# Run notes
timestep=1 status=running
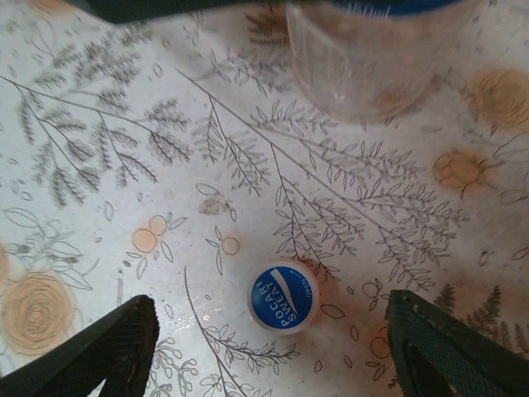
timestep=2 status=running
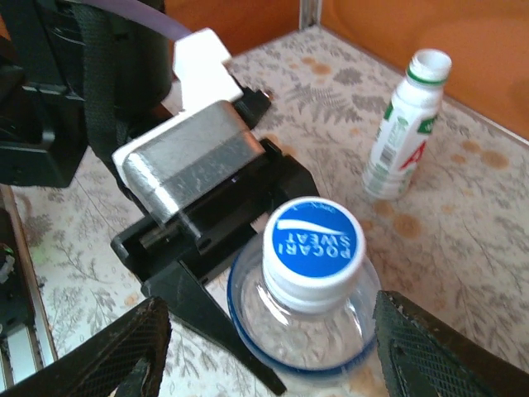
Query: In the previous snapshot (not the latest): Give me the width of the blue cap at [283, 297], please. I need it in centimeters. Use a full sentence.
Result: The true width of the blue cap at [283, 297] is 2.6 cm.
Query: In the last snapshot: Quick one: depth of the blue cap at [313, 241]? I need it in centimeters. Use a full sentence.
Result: From where the picture was taken, the blue cap at [313, 241] is about 8.8 cm away.
